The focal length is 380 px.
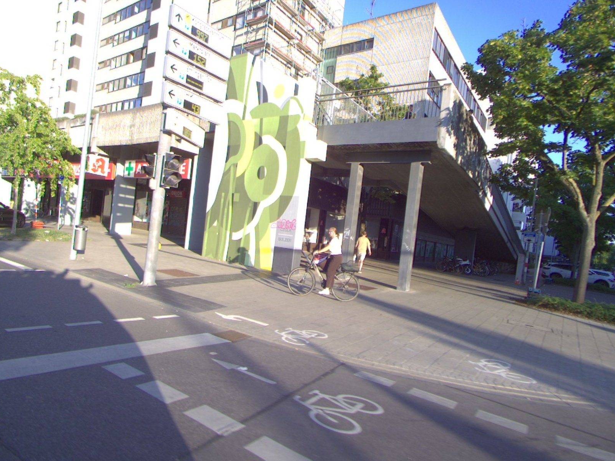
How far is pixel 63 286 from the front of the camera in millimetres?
8021

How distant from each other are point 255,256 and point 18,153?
31.6 ft

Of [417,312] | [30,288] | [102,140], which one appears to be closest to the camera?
[30,288]

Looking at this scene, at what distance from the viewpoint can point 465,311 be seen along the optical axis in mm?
10430

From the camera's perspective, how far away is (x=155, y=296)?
26.9ft

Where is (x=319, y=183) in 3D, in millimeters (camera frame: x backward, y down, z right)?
(-26897, -3196, 839)

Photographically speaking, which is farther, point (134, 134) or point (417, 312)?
point (134, 134)

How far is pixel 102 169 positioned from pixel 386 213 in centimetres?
1937

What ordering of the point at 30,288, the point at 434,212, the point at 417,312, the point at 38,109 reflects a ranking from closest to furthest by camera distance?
the point at 30,288, the point at 417,312, the point at 38,109, the point at 434,212

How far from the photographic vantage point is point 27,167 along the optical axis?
569 inches

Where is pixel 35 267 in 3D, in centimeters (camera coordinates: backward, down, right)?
(-1006, 97, -753)

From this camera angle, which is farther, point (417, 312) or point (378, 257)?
point (378, 257)

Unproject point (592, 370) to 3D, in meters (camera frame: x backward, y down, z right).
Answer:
(-6.52, 2.24, 4.73)

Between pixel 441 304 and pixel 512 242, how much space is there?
22789 mm

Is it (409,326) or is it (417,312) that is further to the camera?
(417,312)

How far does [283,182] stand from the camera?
1398cm

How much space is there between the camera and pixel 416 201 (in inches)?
496

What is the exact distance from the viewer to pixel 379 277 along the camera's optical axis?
52.2 ft

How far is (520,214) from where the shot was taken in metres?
68.8

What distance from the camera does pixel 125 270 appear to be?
432 inches

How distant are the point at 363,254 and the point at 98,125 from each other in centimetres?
1644

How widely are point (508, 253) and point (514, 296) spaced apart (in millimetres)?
19211

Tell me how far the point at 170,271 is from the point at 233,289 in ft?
10.1
